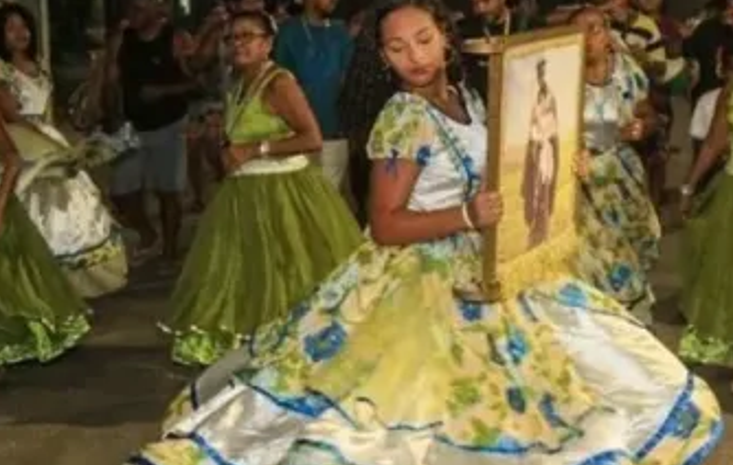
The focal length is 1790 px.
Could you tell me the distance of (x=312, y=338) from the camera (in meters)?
5.14

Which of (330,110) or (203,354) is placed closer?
(203,354)

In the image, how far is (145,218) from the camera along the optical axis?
12.5 metres

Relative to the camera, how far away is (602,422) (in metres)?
5.07

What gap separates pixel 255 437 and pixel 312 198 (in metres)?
3.41

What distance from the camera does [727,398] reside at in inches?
314

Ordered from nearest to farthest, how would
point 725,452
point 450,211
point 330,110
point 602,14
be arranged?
point 450,211
point 725,452
point 602,14
point 330,110

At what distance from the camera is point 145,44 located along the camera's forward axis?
11.9m

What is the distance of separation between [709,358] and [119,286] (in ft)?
14.5

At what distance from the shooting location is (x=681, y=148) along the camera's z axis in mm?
18681

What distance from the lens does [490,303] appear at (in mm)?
5072

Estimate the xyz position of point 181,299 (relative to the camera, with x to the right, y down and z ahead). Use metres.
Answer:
(-0.86, 0.31, 8.43)

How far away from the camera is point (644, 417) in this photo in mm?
5175

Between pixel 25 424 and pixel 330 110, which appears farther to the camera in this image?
pixel 330 110

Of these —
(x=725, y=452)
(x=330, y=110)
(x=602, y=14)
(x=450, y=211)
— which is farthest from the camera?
(x=330, y=110)

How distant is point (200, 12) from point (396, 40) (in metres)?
48.3

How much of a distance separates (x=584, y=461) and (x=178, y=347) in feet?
12.0

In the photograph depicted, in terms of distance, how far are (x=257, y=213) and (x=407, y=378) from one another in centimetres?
339

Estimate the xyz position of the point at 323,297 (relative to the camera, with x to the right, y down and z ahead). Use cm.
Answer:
(-12, 19, 523)

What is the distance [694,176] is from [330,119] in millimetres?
3433

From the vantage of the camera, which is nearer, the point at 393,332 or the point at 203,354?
the point at 393,332

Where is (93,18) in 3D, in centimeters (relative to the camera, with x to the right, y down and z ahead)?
(-592, -465, 3933)

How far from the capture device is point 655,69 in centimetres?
1155
